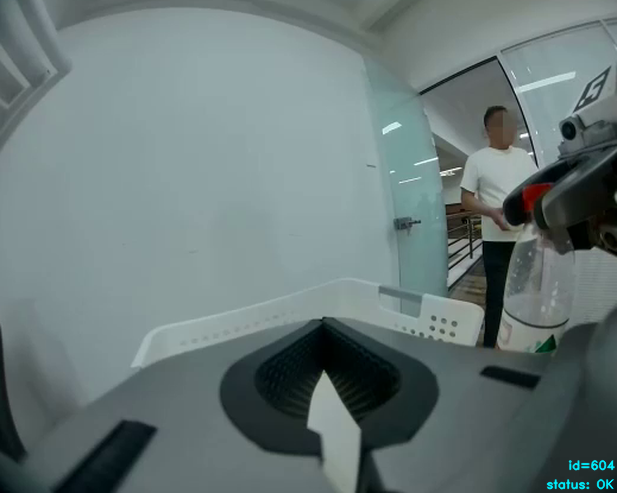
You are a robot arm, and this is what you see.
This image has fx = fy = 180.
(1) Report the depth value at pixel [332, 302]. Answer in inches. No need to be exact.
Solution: 14 inches
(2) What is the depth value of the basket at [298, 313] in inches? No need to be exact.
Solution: 13 inches
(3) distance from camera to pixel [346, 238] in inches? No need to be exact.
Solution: 39 inches
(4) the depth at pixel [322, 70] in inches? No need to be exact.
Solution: 33 inches
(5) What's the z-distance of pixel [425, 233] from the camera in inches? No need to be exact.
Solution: 52 inches
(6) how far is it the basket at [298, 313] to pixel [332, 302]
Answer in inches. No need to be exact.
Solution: 3 inches
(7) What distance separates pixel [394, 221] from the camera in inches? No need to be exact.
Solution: 42 inches
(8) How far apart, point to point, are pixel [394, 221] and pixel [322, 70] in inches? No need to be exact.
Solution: 44 inches
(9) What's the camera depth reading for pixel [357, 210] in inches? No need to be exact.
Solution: 40 inches
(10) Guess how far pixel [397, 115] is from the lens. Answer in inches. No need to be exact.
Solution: 45 inches
